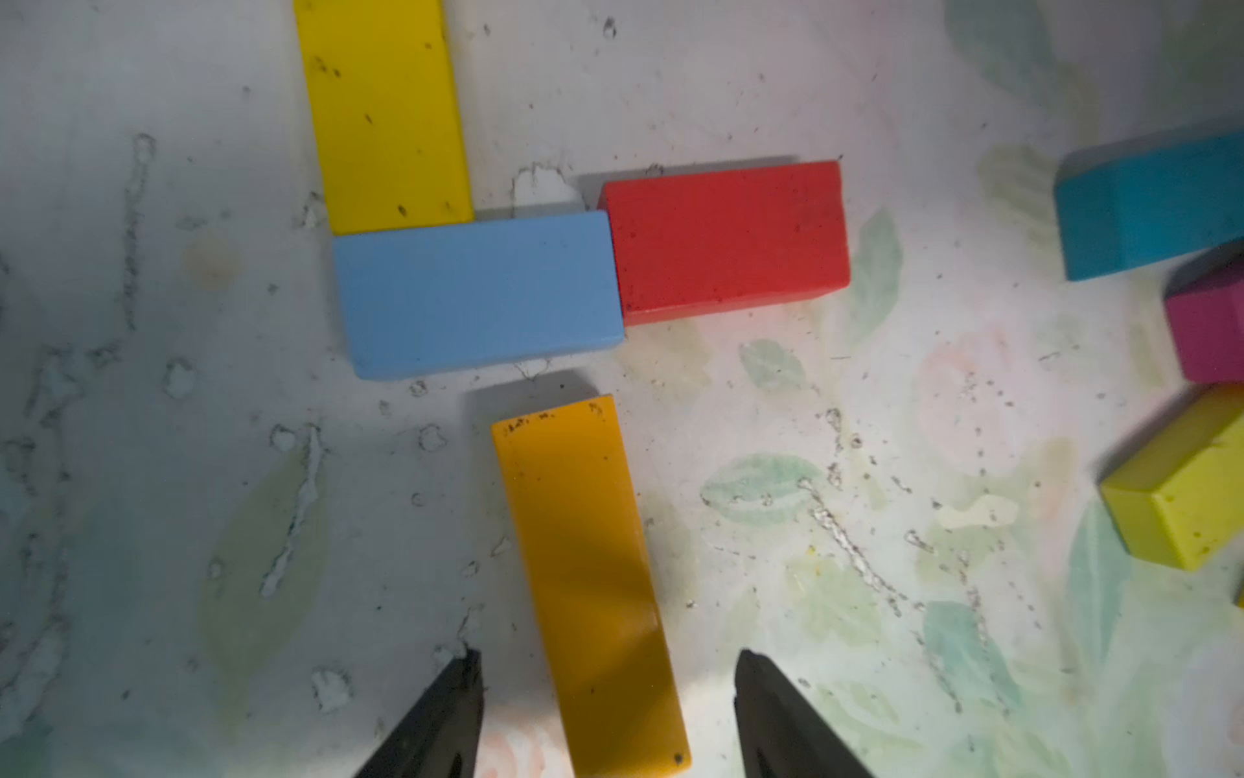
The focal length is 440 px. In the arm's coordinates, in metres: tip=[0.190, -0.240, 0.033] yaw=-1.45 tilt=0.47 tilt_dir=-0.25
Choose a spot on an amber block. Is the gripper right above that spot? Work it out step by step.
Amber block: at (586, 572)
Going straight down, the gripper lands at: (611, 651)
Gap right in the image: about -0.006 m
Gap up in the image: about 0.016 m
Image right, in the arm's axes = (cos(yaw), sin(yaw)) = (cos(-1.45), sin(-1.45)) = (0.121, -0.993)
Image up, in the arm's axes = (-sin(yaw), cos(yaw)) = (0.993, 0.121)
Move = gap right * image right + gap up * image up = -0.006 * (0.121, -0.993) + 0.016 * (0.993, 0.121) = (0.015, 0.008) m
Target = tip + move = (0.190, -0.240) + (0.015, 0.008) = (0.205, -0.232) m
Distance to move = sqrt(0.015^2 + 0.008^2) = 0.017 m
Lined up (within 0.02 m)? 0.017 < 0.02, so yes
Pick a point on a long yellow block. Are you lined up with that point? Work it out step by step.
Long yellow block: at (384, 114)
Going straight down, the gripper lands at: (611, 651)
Gap right in the image: about -0.046 m
Gap up in the image: about 0.107 m
Image right, in the arm's axes = (cos(yaw), sin(yaw)) = (cos(-1.45), sin(-1.45)) = (0.121, -0.993)
Image up, in the arm's axes = (-sin(yaw), cos(yaw)) = (0.993, 0.121)
Move = gap right * image right + gap up * image up = -0.046 * (0.121, -0.993) + 0.107 * (0.993, 0.121) = (0.101, 0.059) m
Target = tip + move = (0.190, -0.240) + (0.101, 0.059) = (0.291, -0.181) m
Distance to move = sqrt(0.101^2 + 0.059^2) = 0.117 m
Lined up (within 0.02 m)? 0.117 >= 0.02, so no
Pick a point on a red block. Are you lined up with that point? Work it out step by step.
Red block: at (729, 239)
Going straight down, the gripper lands at: (611, 651)
Gap right in the image: about 0.029 m
Gap up in the image: about 0.086 m
Image right, in the arm's axes = (cos(yaw), sin(yaw)) = (cos(-1.45), sin(-1.45)) = (0.121, -0.993)
Image up, in the arm's axes = (-sin(yaw), cos(yaw)) = (0.993, 0.121)
Move = gap right * image right + gap up * image up = 0.029 * (0.121, -0.993) + 0.086 * (0.993, 0.121) = (0.089, -0.018) m
Target = tip + move = (0.190, -0.240) + (0.089, -0.018) = (0.279, -0.258) m
Distance to move = sqrt(0.089^2 + (-0.018)^2) = 0.091 m
Lined up (within 0.02 m)? 0.091 >= 0.02, so no
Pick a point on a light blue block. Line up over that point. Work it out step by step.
Light blue block: at (477, 294)
Going straight down, the gripper lands at: (611, 651)
Gap right in the image: about -0.028 m
Gap up in the image: about 0.073 m
Image right, in the arm's axes = (cos(yaw), sin(yaw)) = (cos(-1.45), sin(-1.45)) = (0.121, -0.993)
Image up, in the arm's axes = (-sin(yaw), cos(yaw)) = (0.993, 0.121)
Move = gap right * image right + gap up * image up = -0.028 * (0.121, -0.993) + 0.073 * (0.993, 0.121) = (0.069, 0.037) m
Target = tip + move = (0.190, -0.240) + (0.069, 0.037) = (0.259, -0.203) m
Distance to move = sqrt(0.069^2 + 0.037^2) = 0.078 m
Lined up before moving (within 0.02 m)? 0.078 >= 0.02, so no
